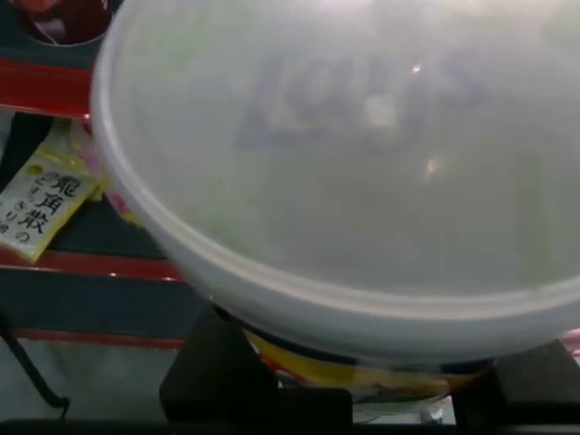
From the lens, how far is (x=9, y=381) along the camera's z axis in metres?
1.028

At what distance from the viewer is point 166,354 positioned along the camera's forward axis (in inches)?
42.61

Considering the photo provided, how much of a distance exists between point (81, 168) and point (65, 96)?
442 mm

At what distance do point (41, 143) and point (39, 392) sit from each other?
64.7 centimetres

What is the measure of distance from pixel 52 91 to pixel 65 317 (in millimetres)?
845

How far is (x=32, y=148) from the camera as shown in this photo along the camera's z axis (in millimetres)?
761

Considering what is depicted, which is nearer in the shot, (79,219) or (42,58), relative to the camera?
(42,58)

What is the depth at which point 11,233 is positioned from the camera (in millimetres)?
665

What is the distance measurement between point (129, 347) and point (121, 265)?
47.5 cm

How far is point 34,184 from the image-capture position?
2.323 ft

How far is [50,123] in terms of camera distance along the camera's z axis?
0.786 meters

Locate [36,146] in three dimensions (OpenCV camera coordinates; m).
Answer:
(-0.456, -0.128, 0.763)

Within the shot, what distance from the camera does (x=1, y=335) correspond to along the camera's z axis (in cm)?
100.7

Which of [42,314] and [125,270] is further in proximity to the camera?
[42,314]

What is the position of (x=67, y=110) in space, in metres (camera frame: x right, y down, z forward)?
(-0.179, -0.087, 0.339)

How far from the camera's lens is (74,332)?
100.7 cm
